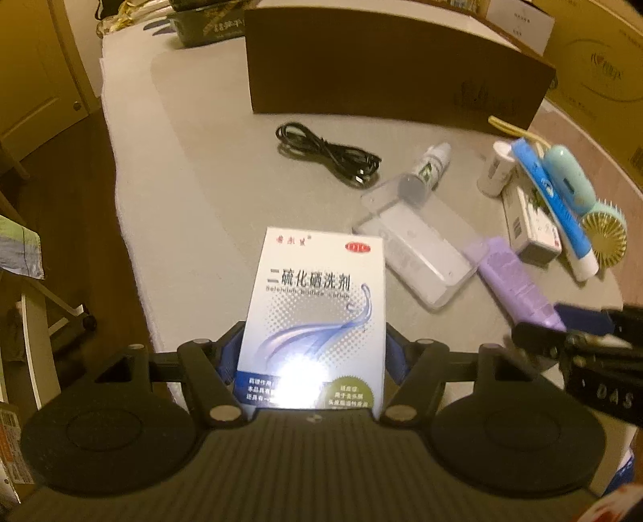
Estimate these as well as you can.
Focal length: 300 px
> How much distance separates the camera from the purple tube seen at (x=509, y=276)?
17.0 centimetres.
> The spot at (x=457, y=386) — depth?
15.1 centimetres.
> How distant is the purple tube seen at (x=509, y=276) from the spot at (x=344, y=32)?
24.0 centimetres.
> Which of the spot at (x=144, y=114) and the spot at (x=344, y=32) is the camera farther from?
The spot at (x=144, y=114).
> How much farther into the scene does the spot at (x=93, y=83) lie than the spot at (x=102, y=72)?
68.5 centimetres.
> What is the distance between the camera and the spot at (x=64, y=330)?
57.6 centimetres.
